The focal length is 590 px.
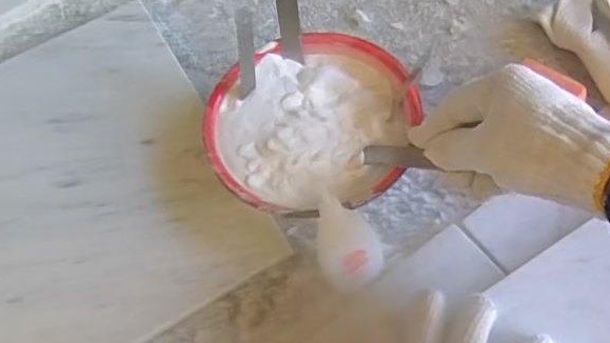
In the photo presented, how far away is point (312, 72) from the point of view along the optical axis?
49.3 centimetres

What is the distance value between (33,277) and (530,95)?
1.268 ft

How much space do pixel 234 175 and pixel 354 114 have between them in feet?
0.36

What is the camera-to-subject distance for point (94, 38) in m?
0.56

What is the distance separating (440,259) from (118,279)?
246mm

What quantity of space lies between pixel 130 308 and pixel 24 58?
26.3 centimetres

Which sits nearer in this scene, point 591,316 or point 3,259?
point 591,316

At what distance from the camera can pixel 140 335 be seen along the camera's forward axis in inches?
17.40

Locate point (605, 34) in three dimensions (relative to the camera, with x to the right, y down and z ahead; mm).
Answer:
(258, -118, 496)

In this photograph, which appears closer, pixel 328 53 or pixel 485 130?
pixel 485 130

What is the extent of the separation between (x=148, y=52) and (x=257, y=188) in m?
0.20

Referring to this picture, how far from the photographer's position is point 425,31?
54.8 cm

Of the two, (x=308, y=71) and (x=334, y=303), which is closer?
(x=334, y=303)

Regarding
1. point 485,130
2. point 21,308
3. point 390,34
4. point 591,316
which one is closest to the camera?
point 485,130

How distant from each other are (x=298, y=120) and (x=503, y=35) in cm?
21.4

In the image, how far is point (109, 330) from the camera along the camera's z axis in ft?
1.46

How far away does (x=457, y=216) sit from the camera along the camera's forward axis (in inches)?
17.82

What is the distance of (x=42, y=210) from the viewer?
493 mm

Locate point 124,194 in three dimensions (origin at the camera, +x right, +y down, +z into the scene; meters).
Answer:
(-0.147, 0.019, 0.493)

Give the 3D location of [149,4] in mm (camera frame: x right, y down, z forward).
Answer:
(-154, -166, 595)

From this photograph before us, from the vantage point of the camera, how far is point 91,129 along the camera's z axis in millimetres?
524

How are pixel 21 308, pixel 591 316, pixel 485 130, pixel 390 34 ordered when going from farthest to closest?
pixel 390 34 → pixel 21 308 → pixel 591 316 → pixel 485 130

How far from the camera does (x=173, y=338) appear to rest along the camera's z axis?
1.437 ft
